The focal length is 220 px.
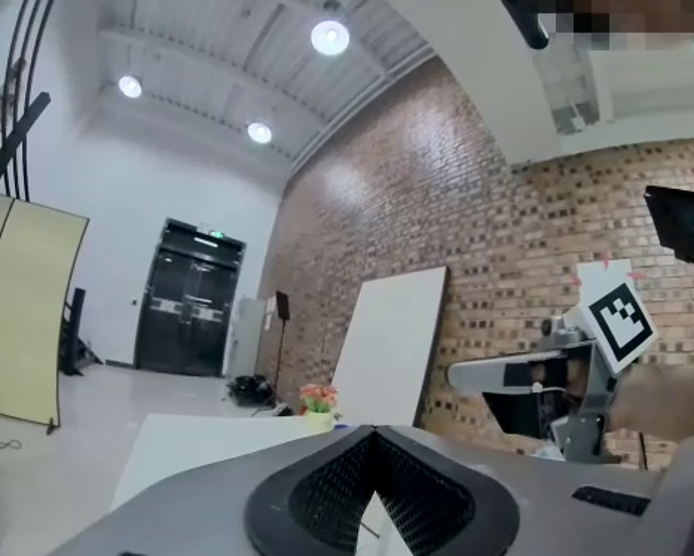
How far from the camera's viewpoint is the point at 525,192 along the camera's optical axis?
1224 millimetres

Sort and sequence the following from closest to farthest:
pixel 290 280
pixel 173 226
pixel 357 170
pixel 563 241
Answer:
pixel 563 241 → pixel 357 170 → pixel 290 280 → pixel 173 226

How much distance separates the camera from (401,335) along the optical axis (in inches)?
58.51

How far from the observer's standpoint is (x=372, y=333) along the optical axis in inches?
68.14

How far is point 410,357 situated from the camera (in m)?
1.335

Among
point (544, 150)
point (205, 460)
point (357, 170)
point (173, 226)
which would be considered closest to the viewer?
point (205, 460)

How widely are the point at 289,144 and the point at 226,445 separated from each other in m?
6.692

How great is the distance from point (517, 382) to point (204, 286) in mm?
5740

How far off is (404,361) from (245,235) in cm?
527.3

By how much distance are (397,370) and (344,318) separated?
1.065 metres

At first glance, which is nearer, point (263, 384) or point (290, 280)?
point (263, 384)

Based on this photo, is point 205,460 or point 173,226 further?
point 173,226

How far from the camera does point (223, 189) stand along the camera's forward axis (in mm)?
5214

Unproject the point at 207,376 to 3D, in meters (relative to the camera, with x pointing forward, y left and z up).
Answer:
(4.367, 3.193, -2.094)

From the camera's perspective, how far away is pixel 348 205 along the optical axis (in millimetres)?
3004

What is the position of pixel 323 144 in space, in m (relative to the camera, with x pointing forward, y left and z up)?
(4.874, 0.569, 3.014)

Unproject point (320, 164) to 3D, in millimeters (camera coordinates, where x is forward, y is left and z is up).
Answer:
(4508, 567, 2338)

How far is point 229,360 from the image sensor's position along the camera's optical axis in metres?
4.285

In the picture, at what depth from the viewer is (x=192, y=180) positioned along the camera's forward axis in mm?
4777

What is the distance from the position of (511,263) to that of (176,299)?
18.752 feet

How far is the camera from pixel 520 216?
1.215 m

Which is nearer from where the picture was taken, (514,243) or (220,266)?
(514,243)

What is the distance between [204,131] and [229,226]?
2660 millimetres
